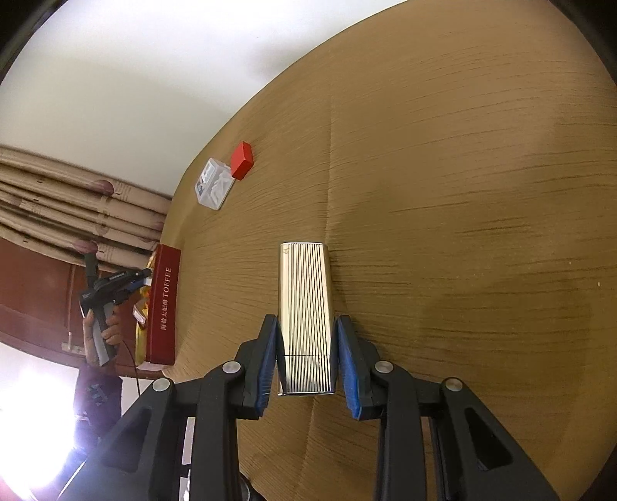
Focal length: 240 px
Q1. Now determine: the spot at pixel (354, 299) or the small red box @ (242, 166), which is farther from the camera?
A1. small red box @ (242, 166)

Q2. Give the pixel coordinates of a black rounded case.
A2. can't see any black rounded case

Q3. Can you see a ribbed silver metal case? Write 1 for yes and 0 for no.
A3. 1

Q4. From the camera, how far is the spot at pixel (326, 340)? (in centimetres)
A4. 11.3

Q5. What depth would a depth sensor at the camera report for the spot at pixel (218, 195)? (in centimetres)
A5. 32.0

